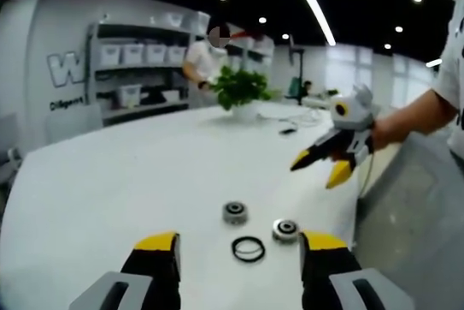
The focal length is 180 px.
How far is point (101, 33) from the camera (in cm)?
150.9
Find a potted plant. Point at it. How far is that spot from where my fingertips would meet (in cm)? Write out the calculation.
Where the fingertips would meet: at (241, 235), depth ≈ 11.6 cm
Potted plant: at (240, 88), depth ≈ 89.9 cm
Ahead = object depth - fingertip depth = 89.9 - 11.6 = 78.3 cm
Right of the fingertips ≈ 1.6 cm
Down from the fingertips ≈ -37.4 cm
Distance = sqrt(ahead^2 + right^2 + down^2) = sqrt(78.3^2 + 1.6^2 + (-37.4)^2) = 86.8 cm
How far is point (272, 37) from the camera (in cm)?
461.2
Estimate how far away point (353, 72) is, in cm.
390.1
